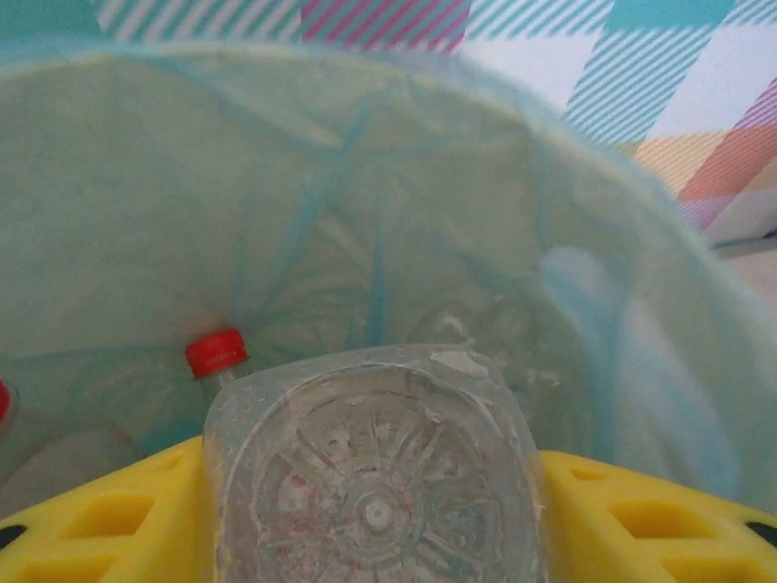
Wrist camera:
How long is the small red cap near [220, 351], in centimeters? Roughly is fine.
3cm
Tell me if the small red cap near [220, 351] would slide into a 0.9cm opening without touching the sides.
no
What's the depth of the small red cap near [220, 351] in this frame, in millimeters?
250mm
